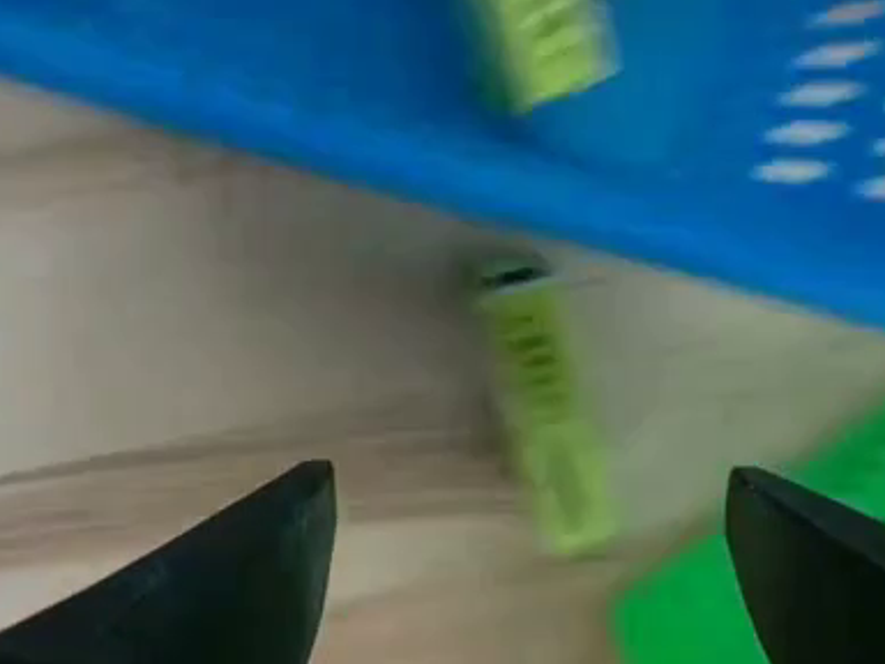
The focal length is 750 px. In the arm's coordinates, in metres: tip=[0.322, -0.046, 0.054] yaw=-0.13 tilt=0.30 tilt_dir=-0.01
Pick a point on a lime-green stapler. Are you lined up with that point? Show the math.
Lime-green stapler: pixel (542, 406)
Where the gripper would land: (434, 380)
Gap right in the image: about 0.020 m
Gap up in the image: about -0.003 m
Image right, in the arm's axes = (cos(yaw), sin(yaw)) = (cos(-0.13), sin(-0.13)) = (0.992, -0.130)
Image up, in the arm's axes = (-sin(yaw), cos(yaw)) = (0.130, 0.992)
Move = gap right * image right + gap up * image up = 0.020 * (0.992, -0.130) + (-0.003) * (0.130, 0.992) = (0.019, -0.006) m
Target = tip + move = (0.322, -0.046) + (0.019, -0.006) = (0.341, -0.052) m
Length of the move = sqrt(0.019^2 + (-0.006)^2) = 0.01992 m
Lined up (within 0.02 m)? 0.01992 < 0.02, so yes
